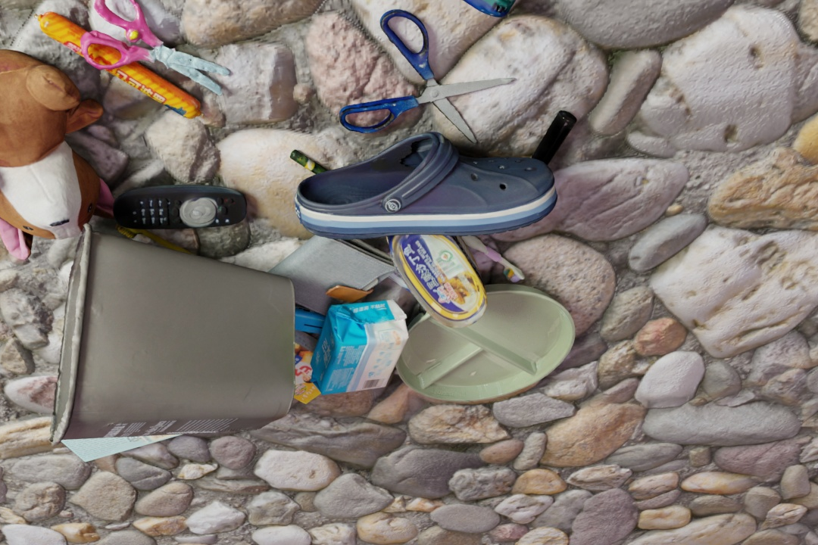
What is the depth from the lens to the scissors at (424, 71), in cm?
65.9
